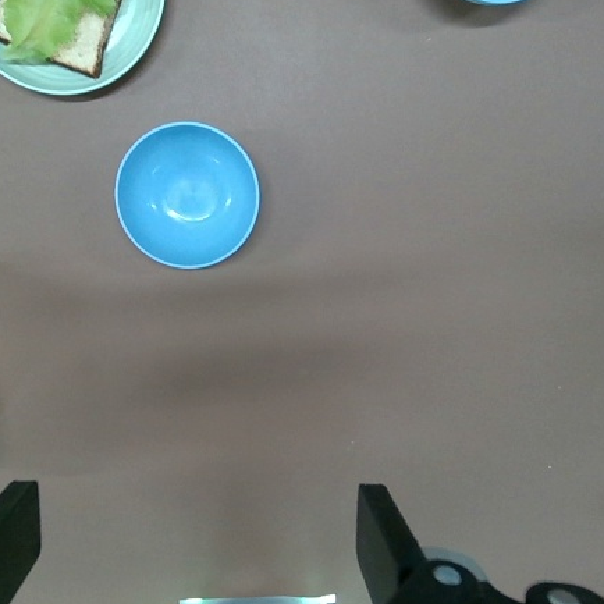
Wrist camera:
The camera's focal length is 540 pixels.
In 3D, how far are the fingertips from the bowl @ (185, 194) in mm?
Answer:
around 404 mm
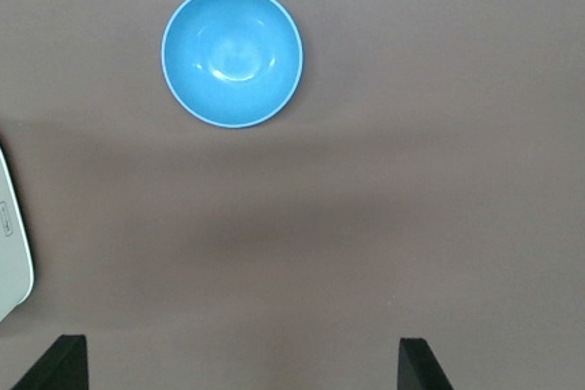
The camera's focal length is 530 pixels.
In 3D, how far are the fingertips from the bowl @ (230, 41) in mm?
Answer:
around 406 mm
